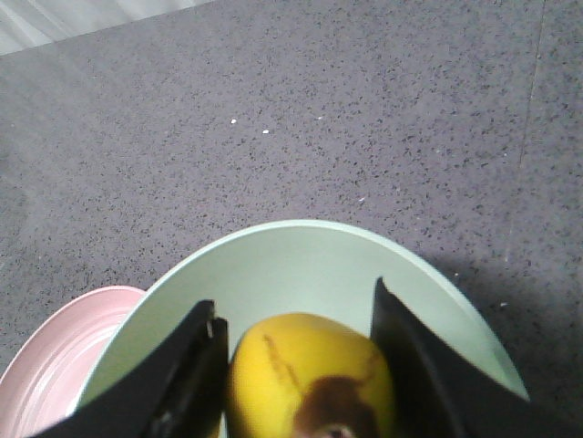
**Give the horizontal offset in the image from the fingertips to the pink plate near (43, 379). (Unit: centimetres) A rough figure will do.**
The lateral shift required before the jaws line up with the pink plate is 20 cm to the left.

**How far are the fingers' ends from the banana, in centimetres? A rough figure will do.**
Right now, the banana is 4 cm from the gripper tips.

**Robot, how far forward along the tool axis is the pink plate from your fingertips, in centimetres? A rough figure will do.**
Counting only the direction the gripper points, the pink plate is ahead of the jaw tips by 19 cm.

**In the gripper frame, how far must I translate up or down so I'm aligned with the pink plate, in centimetres? A rough figure will do.**
In the wrist view, the vertical jog that puts the tool tip in line with the pink plate is 18 cm down.

